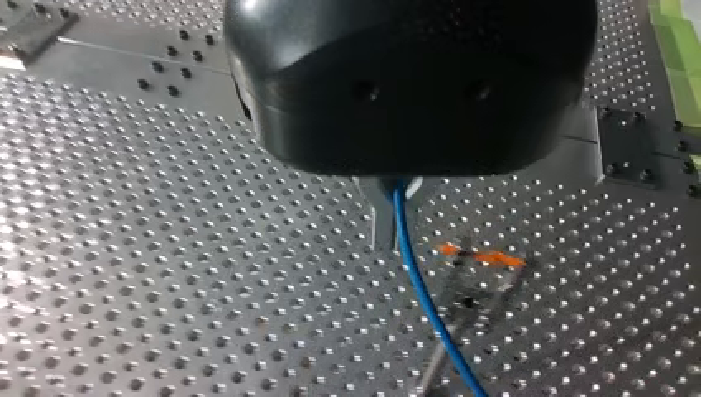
From this vantage point, how far off is the clip seen at column 496, row 258? In centimetres, please. A rough figure will do.

40 centimeters from the camera.

From this vantage point, how far off is point column 354, row 239? In centimetres, please. A rough figure will do.

40 centimeters from the camera.

From this vantage point, how far off is point column 429, row 369? In centimetres, please. A rough figure will do.

30 centimeters from the camera.

From this vantage point, how far off is point column 640, row 219? In centimetres, please. A rough figure will do.

43 centimeters from the camera.

From this vantage point, how far off is point column 25, row 95? In centimetres, please. A rough figure will do.

48 centimeters from the camera.

From this vantage point, how far off is point column 235, row 166? In centimetres, please. A rough figure will do.

44 centimeters from the camera.

